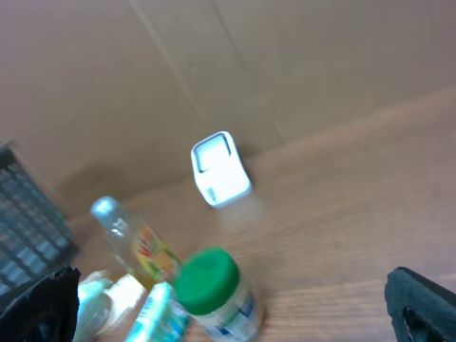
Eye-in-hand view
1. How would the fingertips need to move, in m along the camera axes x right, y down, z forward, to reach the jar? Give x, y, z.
-0.021, 0.080, 0.184
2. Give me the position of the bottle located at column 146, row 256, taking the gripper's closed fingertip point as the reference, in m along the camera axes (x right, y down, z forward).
-0.118, 0.075, 0.292
